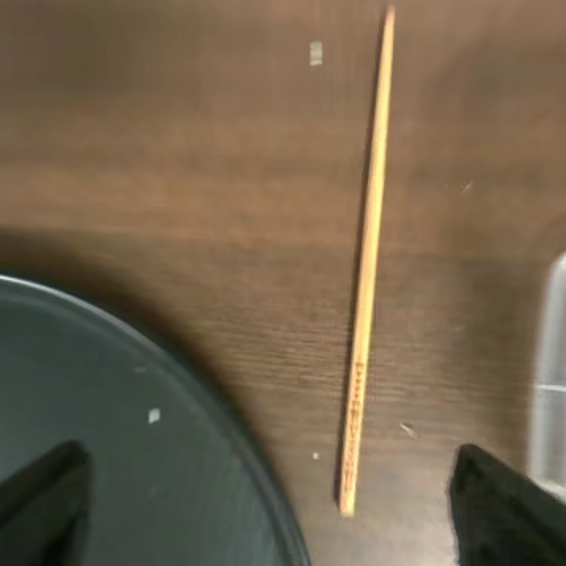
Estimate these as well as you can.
Nudging the round black tray at [40, 374] so it sits further from the image's vertical centre line means moving it which way, left or right?
Answer: Left.
If I push the round black tray at [40, 374] from its right side, will it move toward the centre or away from the centre of the photo?
Answer: Away from the centre.
For the wooden chopstick at [382, 110] to be deleted by the crop, which half of the frame should be trimmed off, left or right?
Answer: Right.
